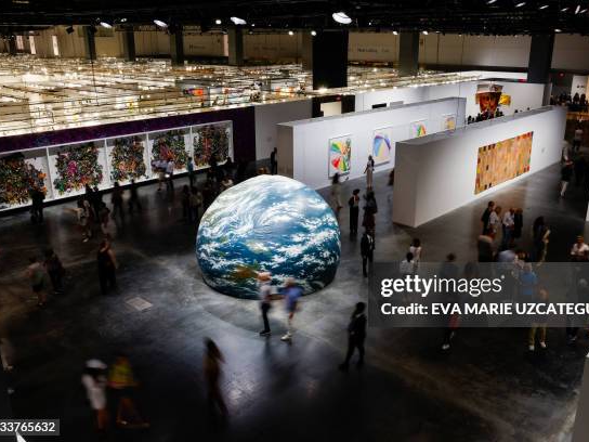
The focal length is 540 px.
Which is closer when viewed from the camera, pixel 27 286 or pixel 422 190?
pixel 27 286

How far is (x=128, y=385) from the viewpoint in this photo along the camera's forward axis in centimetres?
740

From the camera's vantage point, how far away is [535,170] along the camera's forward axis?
22.1 meters

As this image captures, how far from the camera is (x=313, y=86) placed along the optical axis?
24283 millimetres

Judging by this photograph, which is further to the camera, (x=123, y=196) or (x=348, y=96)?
(x=348, y=96)

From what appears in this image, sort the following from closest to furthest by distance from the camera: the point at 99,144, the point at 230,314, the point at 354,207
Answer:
the point at 230,314, the point at 354,207, the point at 99,144

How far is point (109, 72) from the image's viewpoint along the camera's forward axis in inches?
1244

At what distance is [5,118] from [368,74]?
2410 centimetres

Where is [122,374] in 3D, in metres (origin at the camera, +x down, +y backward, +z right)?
(2.09, -7.40, -2.34)

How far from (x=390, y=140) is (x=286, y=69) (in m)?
15.0

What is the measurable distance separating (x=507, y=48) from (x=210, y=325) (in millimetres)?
34575

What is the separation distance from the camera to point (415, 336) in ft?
31.9

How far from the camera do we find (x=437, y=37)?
134ft

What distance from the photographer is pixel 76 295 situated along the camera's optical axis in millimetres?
11390

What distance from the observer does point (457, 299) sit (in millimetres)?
9885

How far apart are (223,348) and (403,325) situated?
3.39 metres

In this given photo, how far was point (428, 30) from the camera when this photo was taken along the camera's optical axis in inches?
1048

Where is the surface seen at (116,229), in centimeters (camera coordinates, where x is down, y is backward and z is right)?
(23, -1533, -503)

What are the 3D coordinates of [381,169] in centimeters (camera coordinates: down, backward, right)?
(-216, -2246, 366)

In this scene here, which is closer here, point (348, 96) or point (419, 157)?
point (419, 157)

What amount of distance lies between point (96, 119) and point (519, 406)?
16.0 m

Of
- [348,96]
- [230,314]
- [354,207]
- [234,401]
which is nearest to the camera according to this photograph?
[234,401]

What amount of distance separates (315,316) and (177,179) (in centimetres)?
1242
